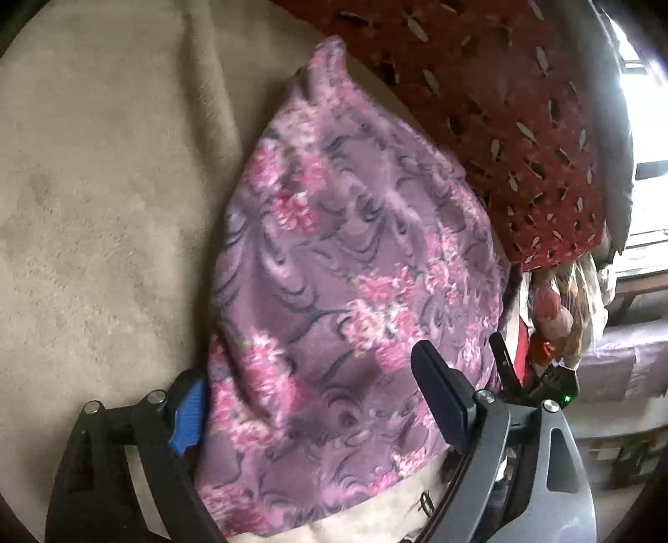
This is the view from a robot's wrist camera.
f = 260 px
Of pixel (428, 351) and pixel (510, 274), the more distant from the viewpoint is pixel (510, 274).
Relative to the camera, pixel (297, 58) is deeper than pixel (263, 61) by 21 mm.
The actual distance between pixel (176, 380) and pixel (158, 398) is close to 15 mm.
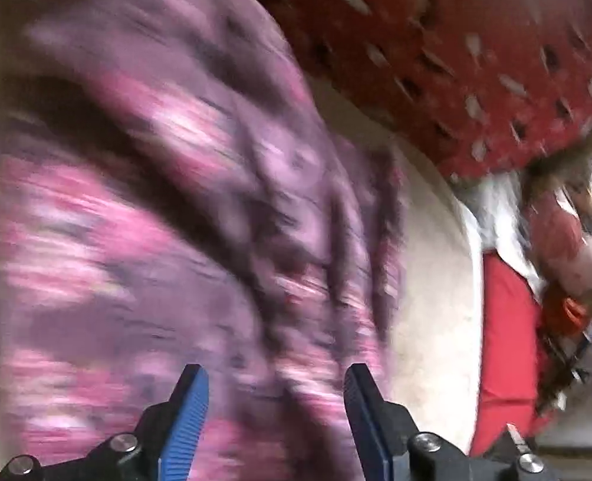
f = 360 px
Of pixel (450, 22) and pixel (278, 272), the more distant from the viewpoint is pixel (450, 22).
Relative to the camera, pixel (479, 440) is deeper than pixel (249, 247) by 279 mm.
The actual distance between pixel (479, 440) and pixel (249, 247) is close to 519 mm.
